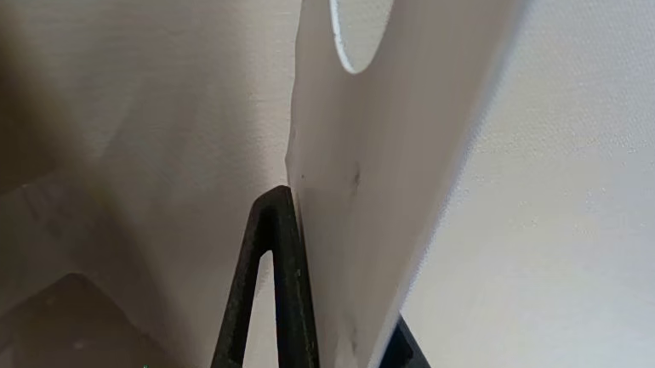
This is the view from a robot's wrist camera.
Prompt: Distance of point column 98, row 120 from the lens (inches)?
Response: It's roughly 6.8 in from the lens.

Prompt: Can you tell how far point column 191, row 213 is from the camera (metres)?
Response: It's about 0.213 m away.

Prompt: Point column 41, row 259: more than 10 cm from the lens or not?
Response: yes

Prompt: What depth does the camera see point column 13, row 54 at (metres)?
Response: Close to 0.151 m.

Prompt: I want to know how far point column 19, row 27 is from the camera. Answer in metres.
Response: Its depth is about 0.148 m.

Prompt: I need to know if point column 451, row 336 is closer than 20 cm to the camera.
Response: no

